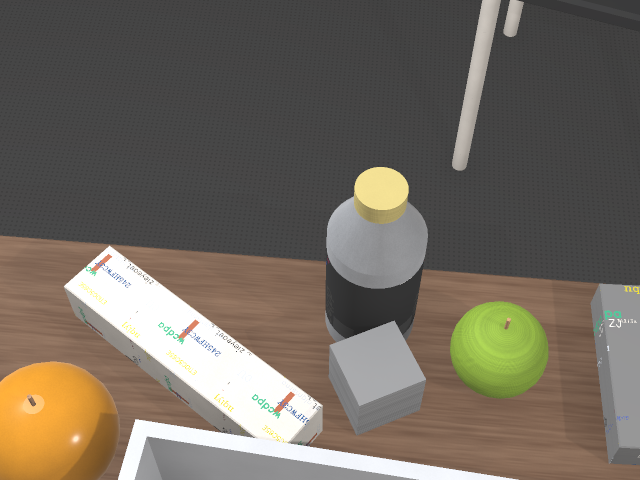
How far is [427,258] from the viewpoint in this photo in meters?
1.722

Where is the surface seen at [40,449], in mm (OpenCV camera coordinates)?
(-152, 114, 531)

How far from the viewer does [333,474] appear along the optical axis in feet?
1.740

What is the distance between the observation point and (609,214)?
177.8 centimetres

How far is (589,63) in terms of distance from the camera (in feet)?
6.536

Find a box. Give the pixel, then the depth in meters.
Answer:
[190,354], 0.597 meters

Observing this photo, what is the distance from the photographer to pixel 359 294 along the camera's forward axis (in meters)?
0.580

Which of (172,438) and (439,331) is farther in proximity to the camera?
(439,331)

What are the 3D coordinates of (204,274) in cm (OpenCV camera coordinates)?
(-8.0, 2.4, 67.6)

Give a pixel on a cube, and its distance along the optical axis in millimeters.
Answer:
[376,377], 584 millimeters

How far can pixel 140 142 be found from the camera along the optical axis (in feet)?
6.129

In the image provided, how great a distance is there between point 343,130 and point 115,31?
54.4cm

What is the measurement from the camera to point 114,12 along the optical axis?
2.069 meters

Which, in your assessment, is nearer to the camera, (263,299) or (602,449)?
(602,449)

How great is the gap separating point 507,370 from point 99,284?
0.262 m

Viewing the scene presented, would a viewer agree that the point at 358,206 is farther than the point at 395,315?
No

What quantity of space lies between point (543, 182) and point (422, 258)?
130.1 cm

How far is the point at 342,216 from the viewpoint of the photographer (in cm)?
56.4

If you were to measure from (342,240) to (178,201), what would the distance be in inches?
49.62
